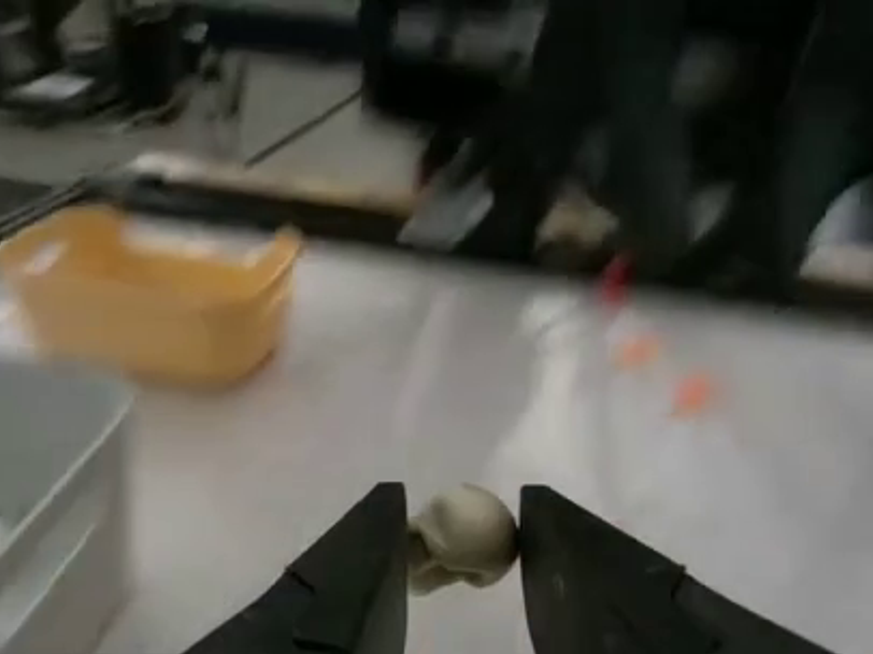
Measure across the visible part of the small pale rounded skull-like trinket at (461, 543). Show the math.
True size ≈ 1.5 cm
Endpoints: (459, 487), (463, 581)
Size in the image = √((463 - 459)² + (581 - 487)²) = 94 px
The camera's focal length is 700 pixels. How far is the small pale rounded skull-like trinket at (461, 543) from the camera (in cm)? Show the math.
Distance = focal length × true size / size in the image = 700 × 1.5 / 94 = 11.2 cm
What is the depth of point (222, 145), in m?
3.62
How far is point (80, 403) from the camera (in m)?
0.25
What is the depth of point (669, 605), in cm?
6.7
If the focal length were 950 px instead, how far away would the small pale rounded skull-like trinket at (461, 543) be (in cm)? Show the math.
Distance = focal length × true size / size in the image = 950 × 1.5 / 94 = 15.2 cm
